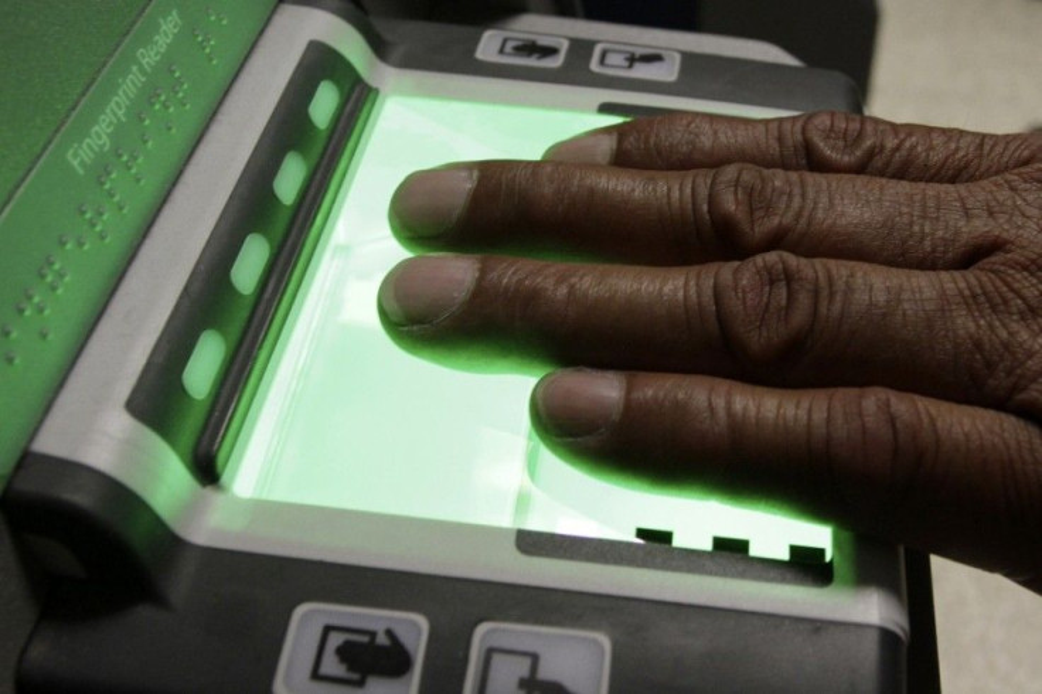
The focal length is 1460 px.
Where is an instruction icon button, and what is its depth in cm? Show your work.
Location: (521, 48)
Edge pixels: (477, 46), (567, 51)
Apparent span = sqrt((567 - 477)^2 + (51 - 46)^2) = 90 px
True span: about 1.7 cm
Distance from the camera = focal length * true span / apparent span = 1460 * 1.7 / 90 = 27.6 cm
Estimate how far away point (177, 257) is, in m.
0.222
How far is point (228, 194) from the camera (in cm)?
23.1
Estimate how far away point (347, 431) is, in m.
0.231
